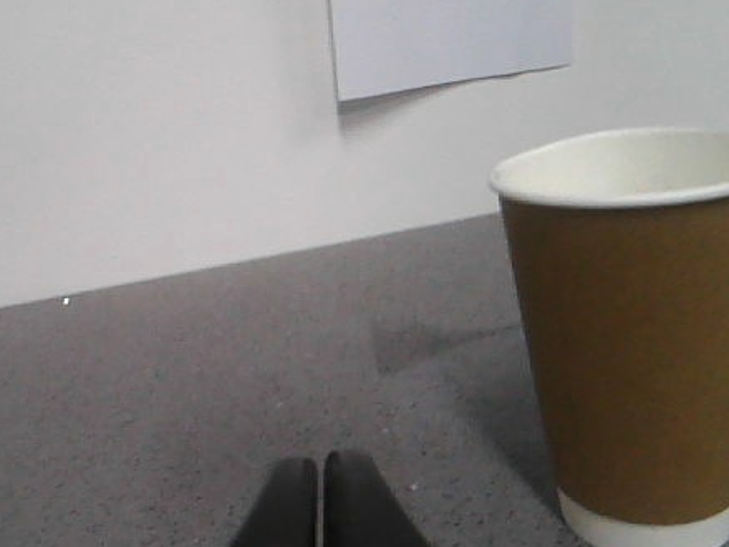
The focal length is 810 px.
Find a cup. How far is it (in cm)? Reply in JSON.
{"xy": [643, 340], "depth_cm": 23.5}
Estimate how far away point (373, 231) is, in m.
0.69
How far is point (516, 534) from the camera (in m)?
0.29
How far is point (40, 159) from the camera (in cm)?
62.6
